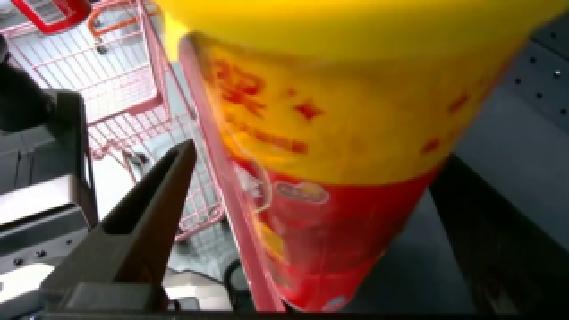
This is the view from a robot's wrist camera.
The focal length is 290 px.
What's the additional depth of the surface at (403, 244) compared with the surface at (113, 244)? 14.0 centimetres
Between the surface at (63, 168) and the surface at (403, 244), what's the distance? 48.4 centimetres
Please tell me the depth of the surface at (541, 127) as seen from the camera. 26.7 centimetres
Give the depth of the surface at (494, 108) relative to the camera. 28.4 centimetres
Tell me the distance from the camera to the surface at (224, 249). 116.4 centimetres
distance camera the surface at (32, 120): 48.2 centimetres
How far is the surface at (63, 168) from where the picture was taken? 44.4 centimetres
